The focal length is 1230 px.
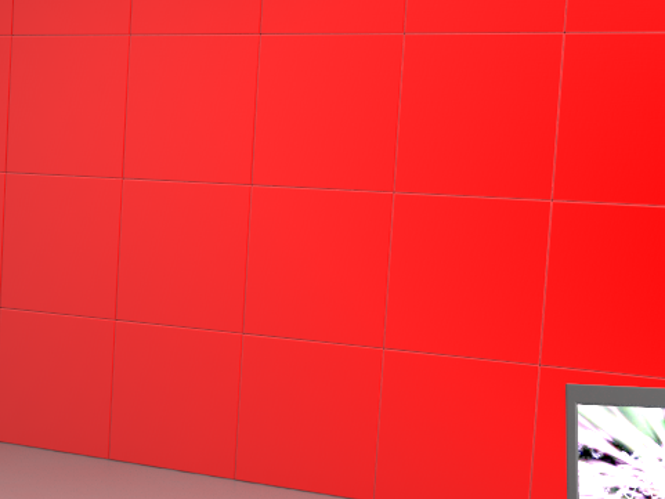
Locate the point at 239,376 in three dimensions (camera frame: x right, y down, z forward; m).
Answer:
(-0.31, 0.43, 4.12)

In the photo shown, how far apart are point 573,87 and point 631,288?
619mm

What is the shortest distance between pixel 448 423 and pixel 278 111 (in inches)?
45.6

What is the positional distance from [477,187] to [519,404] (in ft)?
2.22

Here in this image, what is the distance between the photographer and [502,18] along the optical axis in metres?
3.78

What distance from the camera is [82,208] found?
4345mm

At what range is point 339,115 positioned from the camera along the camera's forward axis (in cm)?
398

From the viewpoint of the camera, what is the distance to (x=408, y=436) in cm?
390

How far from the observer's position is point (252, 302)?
410cm

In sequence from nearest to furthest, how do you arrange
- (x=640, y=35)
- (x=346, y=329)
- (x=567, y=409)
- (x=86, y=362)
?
(x=567, y=409) < (x=640, y=35) < (x=346, y=329) < (x=86, y=362)

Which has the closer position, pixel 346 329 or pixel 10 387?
pixel 346 329

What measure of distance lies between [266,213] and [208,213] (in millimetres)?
217

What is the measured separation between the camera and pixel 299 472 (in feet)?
13.3

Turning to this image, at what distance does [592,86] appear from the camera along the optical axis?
12.1 feet

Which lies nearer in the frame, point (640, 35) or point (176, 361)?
point (640, 35)

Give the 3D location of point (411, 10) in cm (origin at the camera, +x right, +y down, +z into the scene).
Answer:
(25, -75, 389)

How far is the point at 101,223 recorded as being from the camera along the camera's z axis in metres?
4.31

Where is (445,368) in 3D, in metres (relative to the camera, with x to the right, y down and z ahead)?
(0.35, 0.37, 3.86)

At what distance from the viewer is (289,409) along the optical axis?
4.05 meters

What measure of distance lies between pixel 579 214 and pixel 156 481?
5.30 feet

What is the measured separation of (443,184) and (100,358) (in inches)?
54.7

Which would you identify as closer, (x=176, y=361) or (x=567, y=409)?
(x=567, y=409)

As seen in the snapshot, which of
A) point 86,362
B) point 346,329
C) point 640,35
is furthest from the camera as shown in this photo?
point 86,362
